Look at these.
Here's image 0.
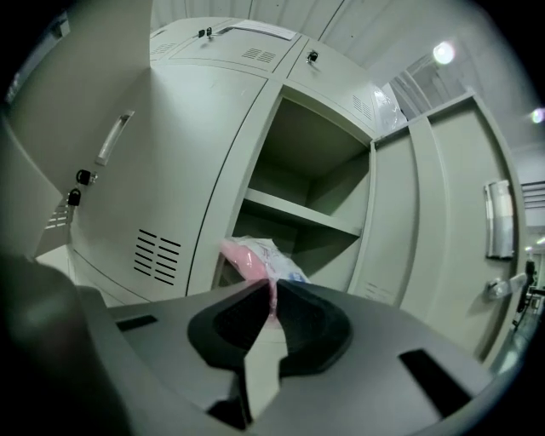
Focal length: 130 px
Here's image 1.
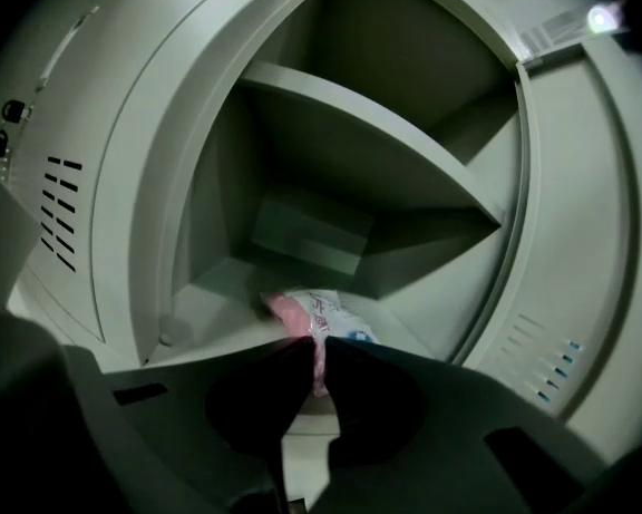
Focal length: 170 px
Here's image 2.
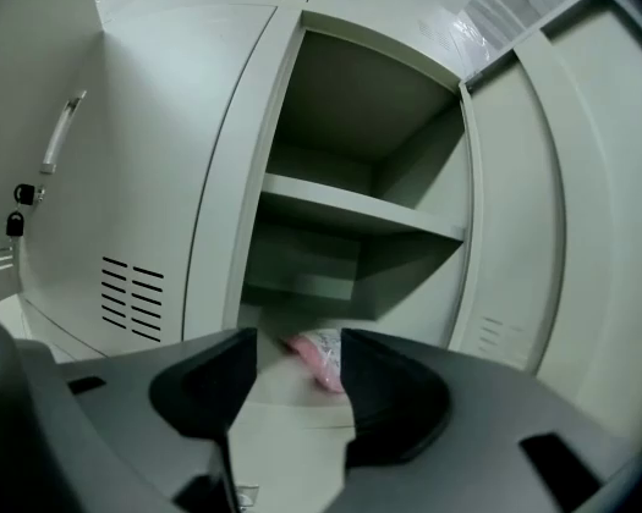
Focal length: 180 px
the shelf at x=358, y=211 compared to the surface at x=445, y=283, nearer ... The shelf at x=358, y=211
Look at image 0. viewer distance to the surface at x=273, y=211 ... 28.7 centimeters
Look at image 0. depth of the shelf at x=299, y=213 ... 23.8 centimeters
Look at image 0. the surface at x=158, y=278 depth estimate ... 12.7 centimeters
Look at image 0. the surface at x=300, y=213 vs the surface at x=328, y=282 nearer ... The surface at x=300, y=213
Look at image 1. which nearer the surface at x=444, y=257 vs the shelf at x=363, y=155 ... The shelf at x=363, y=155
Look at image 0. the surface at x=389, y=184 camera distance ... 19.6 centimeters
